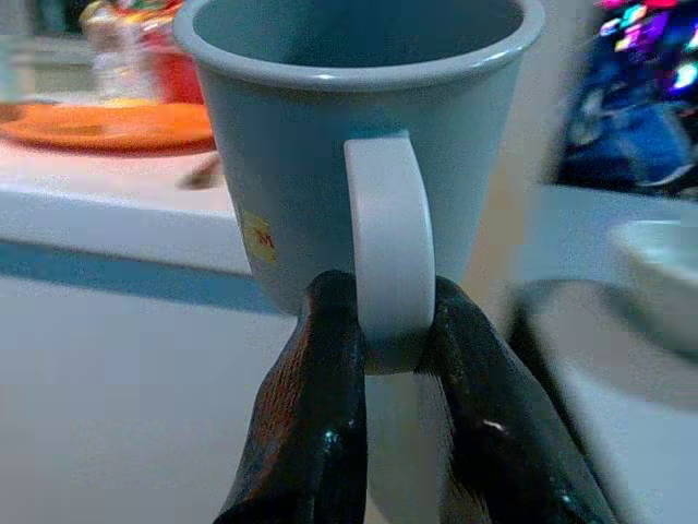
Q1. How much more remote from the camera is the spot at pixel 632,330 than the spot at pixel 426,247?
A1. 25.6 cm.

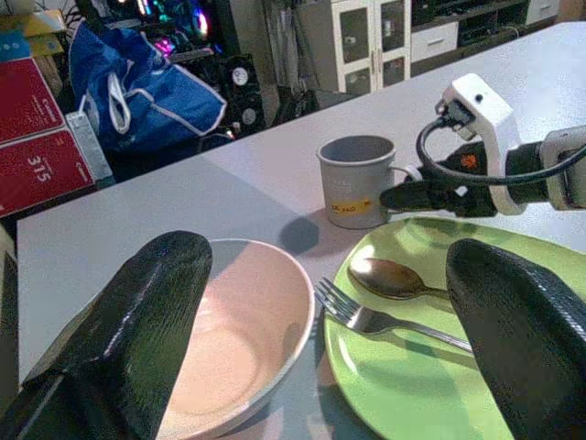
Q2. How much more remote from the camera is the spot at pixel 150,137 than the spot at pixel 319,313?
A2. 44.4 cm.

